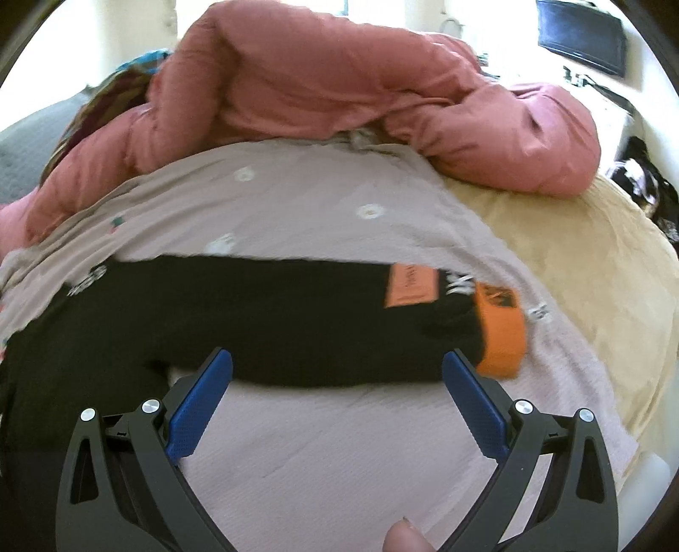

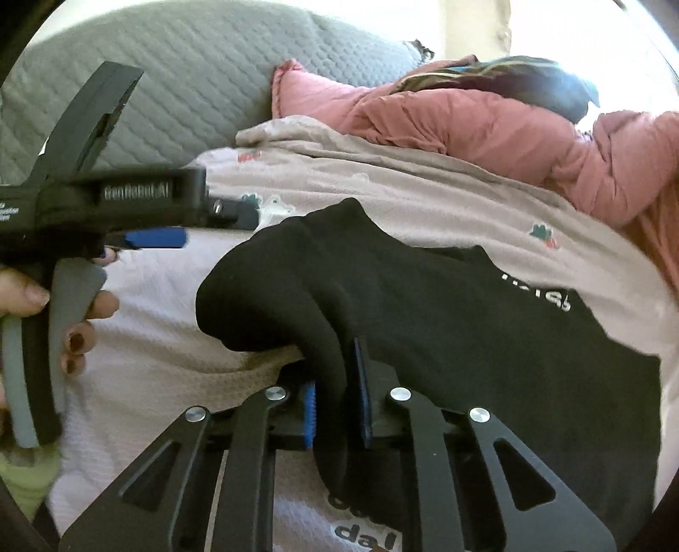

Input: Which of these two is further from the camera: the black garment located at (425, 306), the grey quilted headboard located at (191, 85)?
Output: The grey quilted headboard
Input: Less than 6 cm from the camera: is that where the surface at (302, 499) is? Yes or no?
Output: No
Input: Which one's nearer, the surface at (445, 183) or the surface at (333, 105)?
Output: The surface at (445, 183)
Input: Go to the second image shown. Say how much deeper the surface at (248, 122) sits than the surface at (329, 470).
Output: Roughly 52.1 cm
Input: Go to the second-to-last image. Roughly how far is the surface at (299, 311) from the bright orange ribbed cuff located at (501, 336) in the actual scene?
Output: Roughly 16.4 cm
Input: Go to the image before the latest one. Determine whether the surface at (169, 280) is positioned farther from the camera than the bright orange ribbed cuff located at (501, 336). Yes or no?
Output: Yes
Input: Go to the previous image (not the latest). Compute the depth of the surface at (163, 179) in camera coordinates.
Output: Roughly 41.9 cm
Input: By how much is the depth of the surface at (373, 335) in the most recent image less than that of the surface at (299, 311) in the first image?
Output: 7.1 cm
